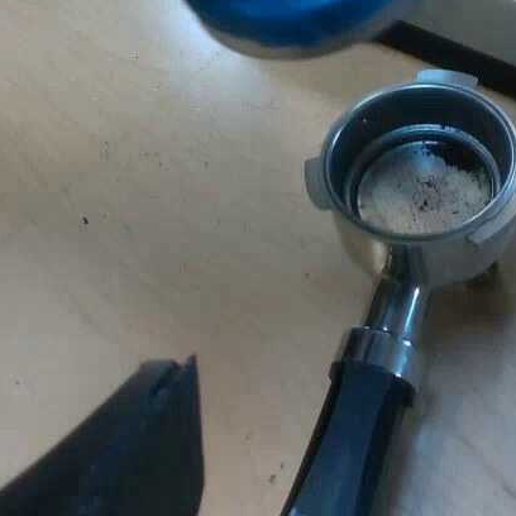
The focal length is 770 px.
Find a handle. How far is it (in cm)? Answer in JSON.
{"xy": [368, 399], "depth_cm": 21.3}
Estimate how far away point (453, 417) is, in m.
0.244
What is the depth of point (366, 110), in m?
0.240
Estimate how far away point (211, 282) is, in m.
0.287
